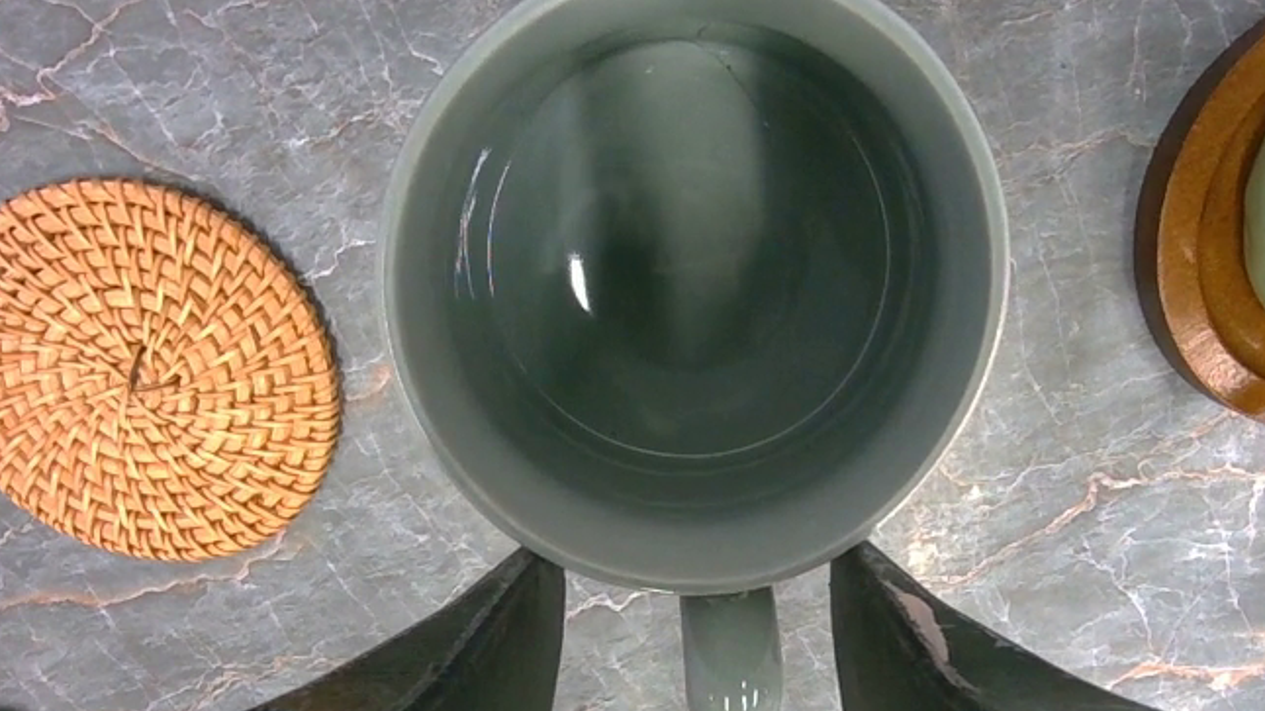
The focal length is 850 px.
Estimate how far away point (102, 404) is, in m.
0.21
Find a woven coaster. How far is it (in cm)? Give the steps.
Pixel: (140, 382)
Edges: (138, 183), (138, 555)
Apparent size = 555 − 183 = 372 px
Real size ≈ 9.7 cm
Depth = focal length × real size ÷ apparent size = 850 × 9.7 ÷ 372 = 22.2 cm
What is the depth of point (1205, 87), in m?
0.20
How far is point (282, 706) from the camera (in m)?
0.08
